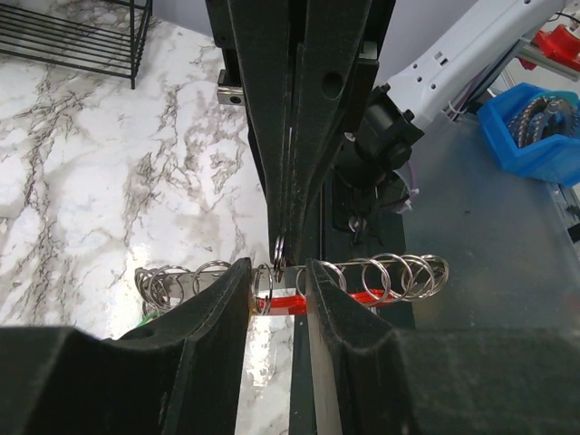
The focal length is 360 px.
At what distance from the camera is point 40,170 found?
391 mm

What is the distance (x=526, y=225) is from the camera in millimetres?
643

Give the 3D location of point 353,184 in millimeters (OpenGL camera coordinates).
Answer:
(90, 55, -521)

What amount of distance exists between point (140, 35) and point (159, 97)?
0.428 feet

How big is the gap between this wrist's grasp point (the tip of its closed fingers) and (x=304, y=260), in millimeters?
302

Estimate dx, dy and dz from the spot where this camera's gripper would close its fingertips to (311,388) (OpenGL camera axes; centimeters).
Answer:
(2.6, -15.5, -21.9)

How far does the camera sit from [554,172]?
71.2 centimetres

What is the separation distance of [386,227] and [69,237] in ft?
1.317

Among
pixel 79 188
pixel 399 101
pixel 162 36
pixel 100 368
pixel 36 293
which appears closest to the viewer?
pixel 100 368

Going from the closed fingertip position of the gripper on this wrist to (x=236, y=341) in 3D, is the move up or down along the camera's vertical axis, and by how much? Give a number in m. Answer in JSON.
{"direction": "down", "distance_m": 0.019}

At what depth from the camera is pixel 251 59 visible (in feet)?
0.418

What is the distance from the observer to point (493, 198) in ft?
2.136

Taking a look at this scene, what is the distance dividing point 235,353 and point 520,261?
619 mm

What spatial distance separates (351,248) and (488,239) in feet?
0.873

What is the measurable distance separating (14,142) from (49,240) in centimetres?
13.5

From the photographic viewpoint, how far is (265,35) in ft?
0.400

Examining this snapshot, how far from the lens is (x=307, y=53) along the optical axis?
12.4 centimetres

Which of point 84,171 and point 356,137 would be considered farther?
point 356,137

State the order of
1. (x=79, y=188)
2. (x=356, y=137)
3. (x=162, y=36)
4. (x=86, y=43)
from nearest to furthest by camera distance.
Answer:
(x=79, y=188), (x=356, y=137), (x=86, y=43), (x=162, y=36)

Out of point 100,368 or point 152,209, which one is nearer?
point 100,368

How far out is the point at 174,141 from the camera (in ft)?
1.561

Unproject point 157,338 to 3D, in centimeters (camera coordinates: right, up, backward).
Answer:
(-2.6, -2.3, -6.9)

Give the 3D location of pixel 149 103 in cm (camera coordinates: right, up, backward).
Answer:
(-20.0, 16.6, -49.6)

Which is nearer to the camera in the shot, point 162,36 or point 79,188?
point 79,188

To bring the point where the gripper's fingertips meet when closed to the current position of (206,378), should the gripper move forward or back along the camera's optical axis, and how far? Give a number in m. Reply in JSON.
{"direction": "back", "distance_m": 0.073}

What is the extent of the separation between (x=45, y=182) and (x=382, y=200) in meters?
0.439

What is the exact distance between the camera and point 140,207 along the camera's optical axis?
0.409m
